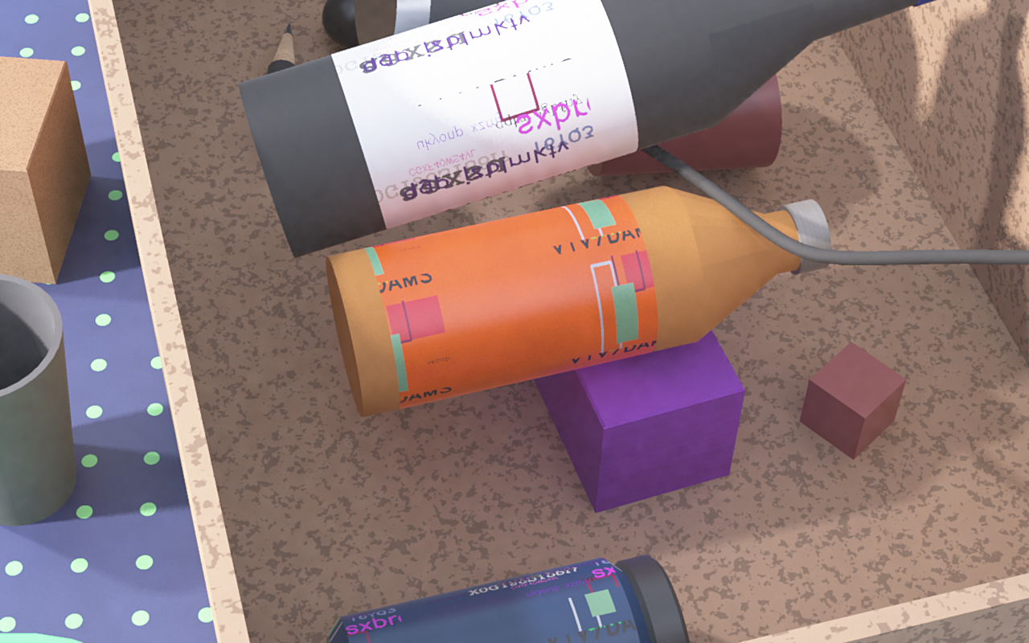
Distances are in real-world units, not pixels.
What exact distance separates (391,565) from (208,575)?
0.263m

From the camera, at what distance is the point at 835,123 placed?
971mm

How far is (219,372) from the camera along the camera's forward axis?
0.853 metres

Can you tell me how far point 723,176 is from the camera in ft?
3.095

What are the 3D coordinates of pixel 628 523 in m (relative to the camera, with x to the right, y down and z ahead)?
(0.050, 0.088, 0.804)

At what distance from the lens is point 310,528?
798 mm

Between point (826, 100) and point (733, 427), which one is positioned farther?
point (826, 100)

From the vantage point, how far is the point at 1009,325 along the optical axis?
87.8 centimetres

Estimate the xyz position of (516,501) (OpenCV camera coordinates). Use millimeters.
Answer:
(1, 79, 810)

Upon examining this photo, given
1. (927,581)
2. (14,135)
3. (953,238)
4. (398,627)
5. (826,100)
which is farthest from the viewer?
(826,100)

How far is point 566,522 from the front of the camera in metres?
0.804

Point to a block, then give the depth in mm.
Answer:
(852, 400), 812 mm

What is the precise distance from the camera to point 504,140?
742mm

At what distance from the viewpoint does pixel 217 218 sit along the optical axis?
0.916 metres

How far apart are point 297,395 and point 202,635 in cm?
12.8

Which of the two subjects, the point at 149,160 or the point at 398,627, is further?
the point at 149,160

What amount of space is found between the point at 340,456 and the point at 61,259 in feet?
0.602

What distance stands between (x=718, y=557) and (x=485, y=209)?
0.751 feet
